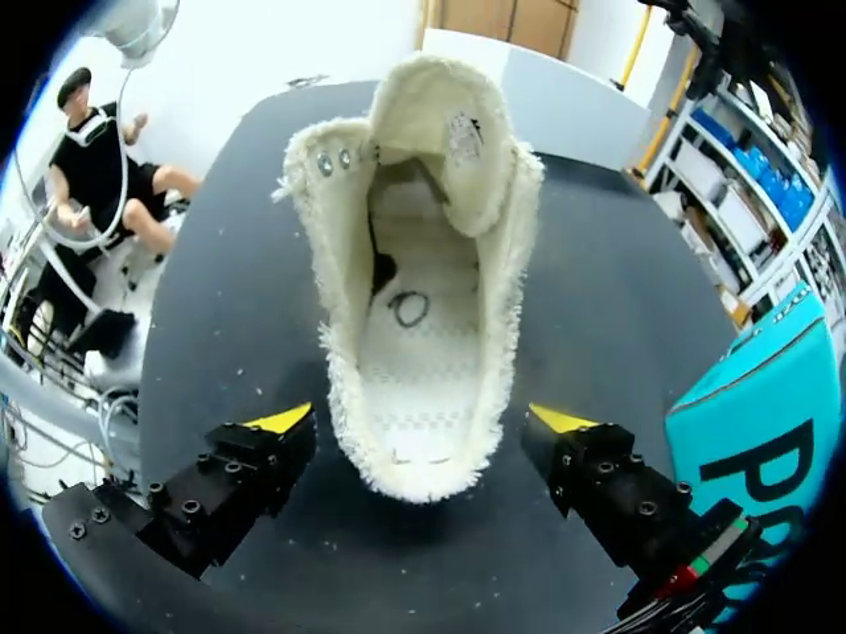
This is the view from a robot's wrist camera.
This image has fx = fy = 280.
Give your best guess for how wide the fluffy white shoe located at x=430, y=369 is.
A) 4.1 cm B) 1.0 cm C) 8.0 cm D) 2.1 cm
C) 8.0 cm
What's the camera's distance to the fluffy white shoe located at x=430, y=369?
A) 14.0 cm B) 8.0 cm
A) 14.0 cm
